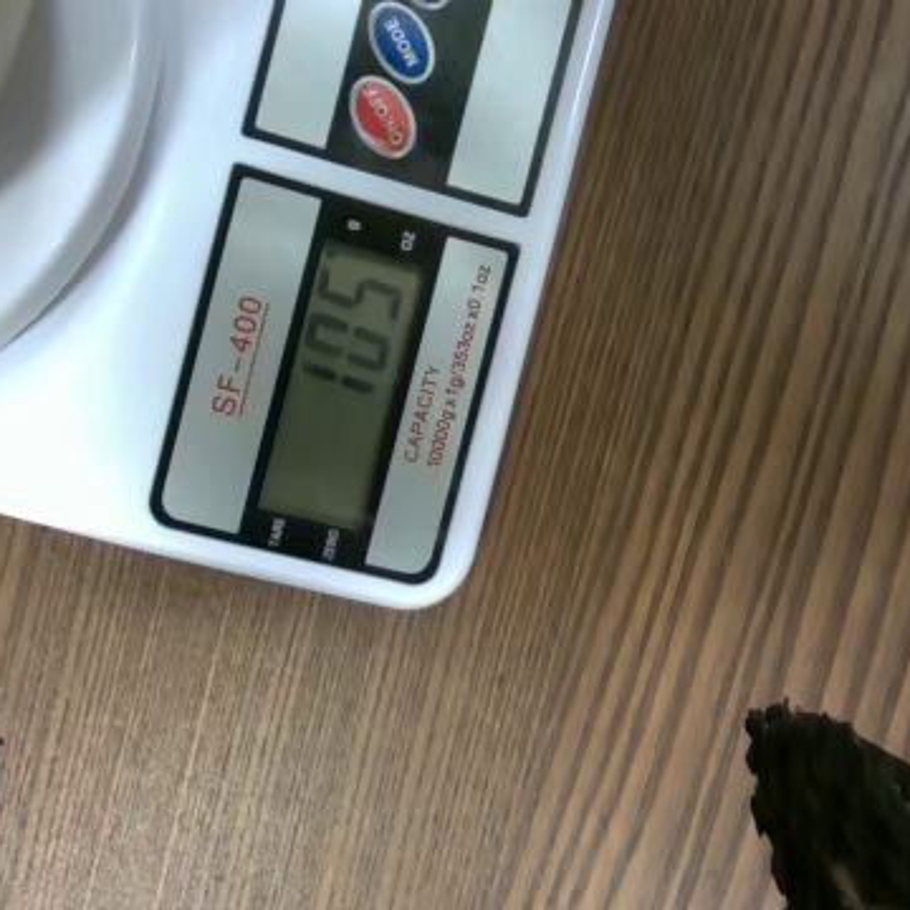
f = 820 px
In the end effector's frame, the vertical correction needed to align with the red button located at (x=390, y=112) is 6 centimeters up.
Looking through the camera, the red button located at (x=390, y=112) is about 15 centimeters away.
